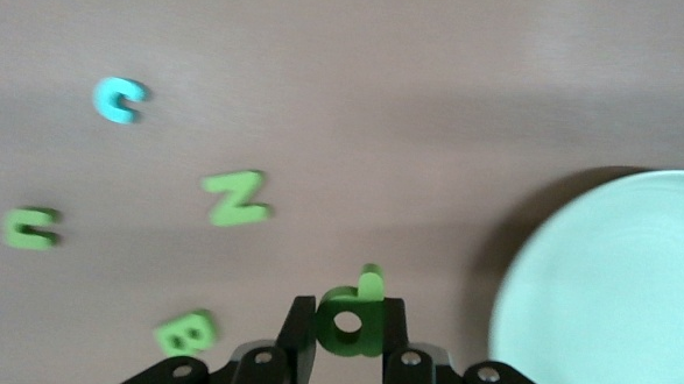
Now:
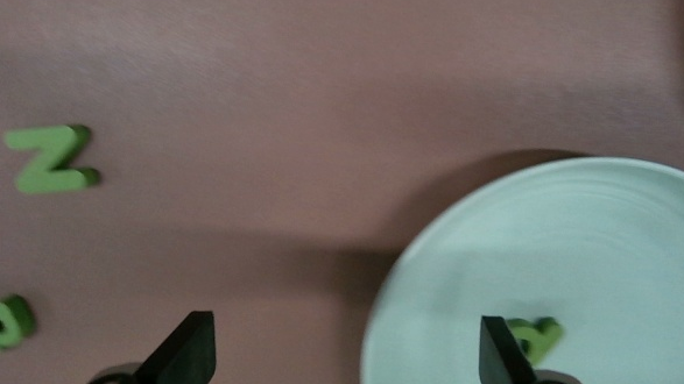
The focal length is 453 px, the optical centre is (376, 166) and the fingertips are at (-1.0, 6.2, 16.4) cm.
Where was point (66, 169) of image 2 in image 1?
[249, 205]
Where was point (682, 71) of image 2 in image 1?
out of view
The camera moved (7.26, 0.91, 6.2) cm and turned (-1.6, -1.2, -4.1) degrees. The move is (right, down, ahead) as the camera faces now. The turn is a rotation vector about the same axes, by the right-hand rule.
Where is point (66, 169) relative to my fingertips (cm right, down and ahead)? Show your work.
Same point in image 1: (249, 205)
Lens distortion: small
Without the rotation = (249, 205) rotated by (1.6, 1.2, 4.1) degrees = (257, 183)
Disparity in x = 257 - 66 = 191 px
Pixels from centre = 257 - 376 = -119 px
Depth = (focal length × move right - pixels from centre × move ahead) / disparity = (453 × 7.26 - (-119) × 6.2) / 191 = (3288.78 - (-737.8)) / 191 = 4026.58 / 191 = 21.1 cm
Right of the camera ≈ -14.6 cm
Down from the camera ≈ 0.1 cm
From the fingertips = (right, down, depth) - fingertips = (-14.6, 0.1, 21.1) - (-1.0, 6.2, 16.4) = (-13.6, -6.1, 4.7) cm
Between the fingers? no
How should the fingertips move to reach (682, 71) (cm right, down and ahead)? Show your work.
Same point in image 1: out of view, so can't triangulate
Depth ≈ 20.5 cm
Right of the camera ≈ 14.0 cm
Down from the camera ≈ -4.4 cm
From the fingertips = (right, down, depth) - fingertips = (14.0, -4.4, 20.5) - (-1.0, 6.2, 16.4) = (15.0, -10.6, 4.1) cm
Between the fingers? no
